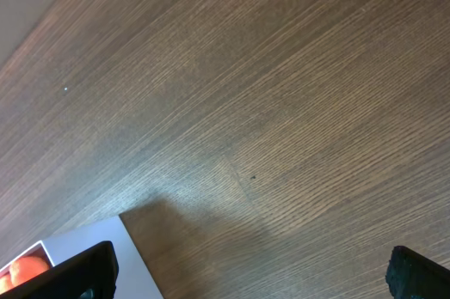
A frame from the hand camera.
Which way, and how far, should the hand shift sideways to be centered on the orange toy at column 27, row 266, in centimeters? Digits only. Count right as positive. -22.6
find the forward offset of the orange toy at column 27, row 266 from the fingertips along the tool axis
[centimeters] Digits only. 12.7
